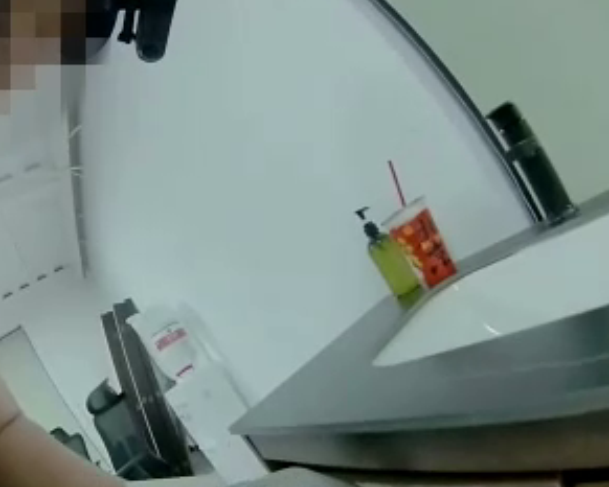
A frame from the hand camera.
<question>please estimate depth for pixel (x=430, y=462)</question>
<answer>roughly 0.6 feet</answer>
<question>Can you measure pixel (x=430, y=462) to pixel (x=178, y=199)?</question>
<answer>roughly 4.5 feet</answer>
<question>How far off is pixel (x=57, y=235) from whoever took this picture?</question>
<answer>roughly 9.5 feet</answer>
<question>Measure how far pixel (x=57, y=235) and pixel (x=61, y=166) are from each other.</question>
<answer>roughly 4.0 feet</answer>
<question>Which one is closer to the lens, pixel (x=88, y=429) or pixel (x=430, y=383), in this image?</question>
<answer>pixel (x=430, y=383)</answer>
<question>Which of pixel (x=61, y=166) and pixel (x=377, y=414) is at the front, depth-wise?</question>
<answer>pixel (x=377, y=414)</answer>
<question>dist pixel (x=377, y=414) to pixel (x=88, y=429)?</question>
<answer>roughly 13.1 feet</answer>
